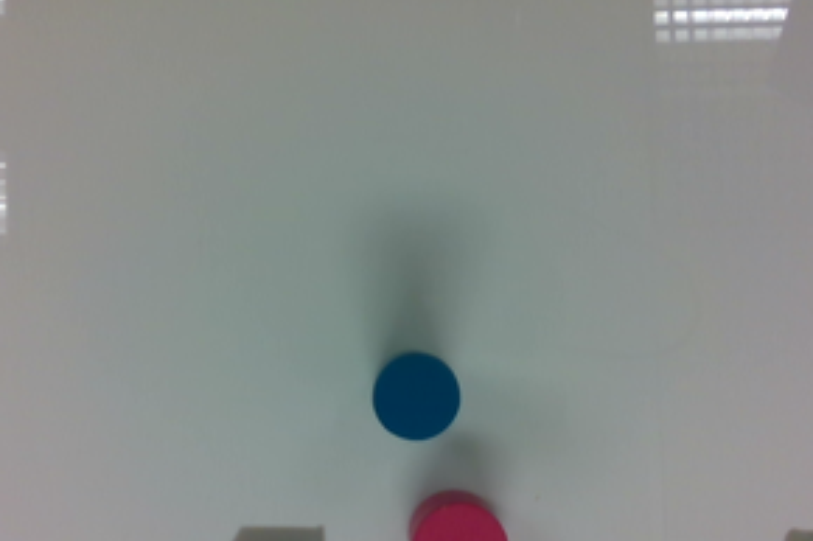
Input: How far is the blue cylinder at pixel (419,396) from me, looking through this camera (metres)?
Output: About 0.281 m.
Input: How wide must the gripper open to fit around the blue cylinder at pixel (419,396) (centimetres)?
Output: About 2.8 cm.
